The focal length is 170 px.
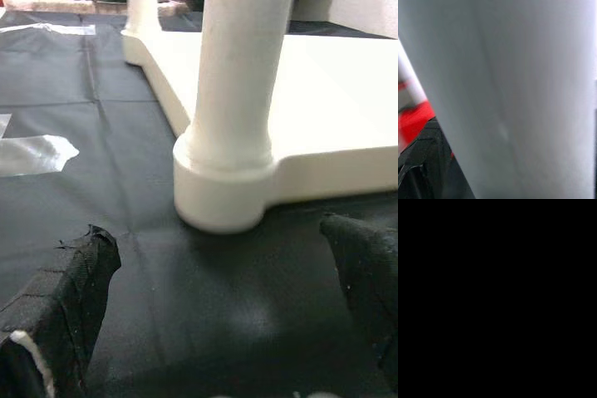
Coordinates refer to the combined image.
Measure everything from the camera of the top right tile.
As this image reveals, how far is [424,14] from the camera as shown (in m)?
0.035

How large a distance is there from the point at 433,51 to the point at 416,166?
4.3 centimetres

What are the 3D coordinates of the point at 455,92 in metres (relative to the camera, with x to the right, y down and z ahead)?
(-0.011, -0.002, 0.042)

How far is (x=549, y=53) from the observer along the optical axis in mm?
37

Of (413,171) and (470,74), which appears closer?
(470,74)

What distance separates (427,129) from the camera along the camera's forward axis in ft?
0.239

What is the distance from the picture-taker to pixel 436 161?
0.067 m

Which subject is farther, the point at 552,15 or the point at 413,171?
the point at 413,171

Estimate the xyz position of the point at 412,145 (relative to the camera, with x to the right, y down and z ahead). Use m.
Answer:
(-0.035, 0.019, 0.066)

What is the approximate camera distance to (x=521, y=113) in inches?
1.68

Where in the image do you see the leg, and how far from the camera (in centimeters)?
(519,92), 4.0 centimeters

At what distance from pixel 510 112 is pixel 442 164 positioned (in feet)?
0.150

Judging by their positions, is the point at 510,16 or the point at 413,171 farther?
the point at 413,171

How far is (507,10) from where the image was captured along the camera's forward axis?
34mm

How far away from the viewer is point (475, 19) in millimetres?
34

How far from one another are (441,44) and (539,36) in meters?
0.021

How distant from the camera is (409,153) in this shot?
6.3 centimetres
